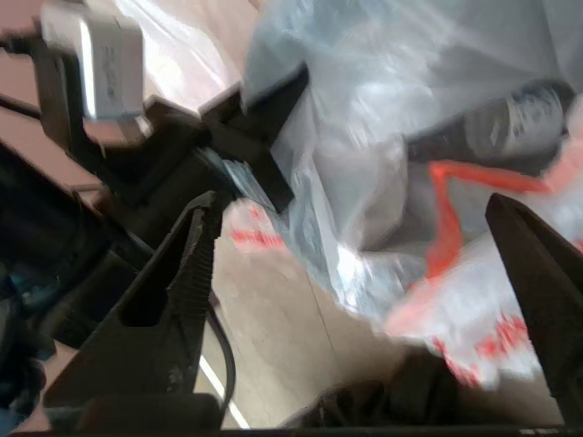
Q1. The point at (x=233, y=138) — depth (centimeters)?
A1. roughly 23.2 centimeters

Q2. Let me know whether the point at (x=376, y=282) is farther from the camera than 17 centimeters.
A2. yep

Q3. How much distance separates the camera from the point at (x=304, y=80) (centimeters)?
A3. roughly 23.8 centimeters

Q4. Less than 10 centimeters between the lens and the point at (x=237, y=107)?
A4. nope

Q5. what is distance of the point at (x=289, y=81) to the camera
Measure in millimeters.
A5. roughly 241 millimeters

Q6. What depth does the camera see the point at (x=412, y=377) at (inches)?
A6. roughly 21.9 inches

